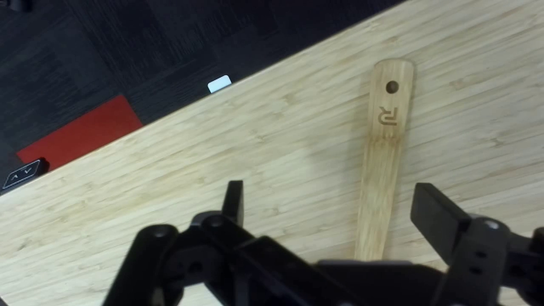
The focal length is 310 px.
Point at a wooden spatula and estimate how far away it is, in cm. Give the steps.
Pixel: (392, 79)
Endpoints: (363, 157), (399, 161)
Span in pixels = √((399 - 363)² + (161 - 157)²) = 36 px
Physical span ≈ 2.3 cm
Depth = focal length × physical span / span in pixels = 310 × 2.3 / 36 = 19.8 cm
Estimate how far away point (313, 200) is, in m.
0.256
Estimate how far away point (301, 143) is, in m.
0.235
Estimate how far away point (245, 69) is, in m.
1.014
